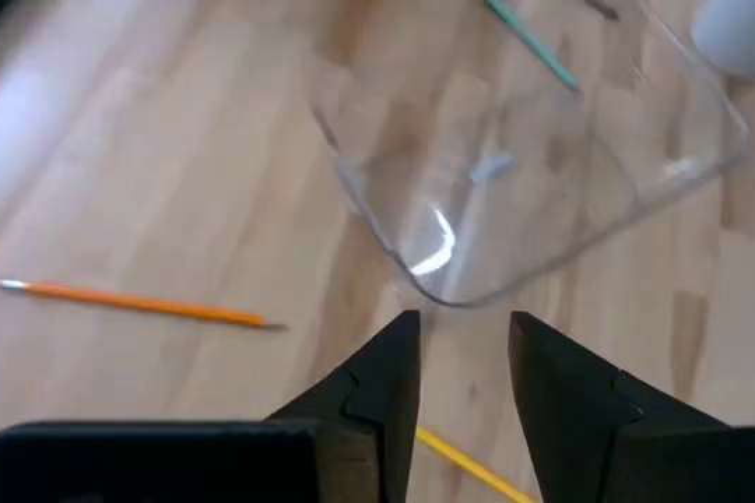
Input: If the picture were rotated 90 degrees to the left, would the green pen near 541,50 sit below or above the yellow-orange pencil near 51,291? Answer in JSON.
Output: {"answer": "above"}
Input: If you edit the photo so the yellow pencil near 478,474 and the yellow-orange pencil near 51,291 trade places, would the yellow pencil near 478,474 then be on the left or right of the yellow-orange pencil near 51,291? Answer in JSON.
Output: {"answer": "left"}
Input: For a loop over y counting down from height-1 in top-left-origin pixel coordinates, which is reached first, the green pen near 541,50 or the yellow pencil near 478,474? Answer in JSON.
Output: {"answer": "the yellow pencil"}
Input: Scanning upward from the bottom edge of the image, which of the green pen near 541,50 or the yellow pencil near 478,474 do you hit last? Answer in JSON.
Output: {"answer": "the green pen"}
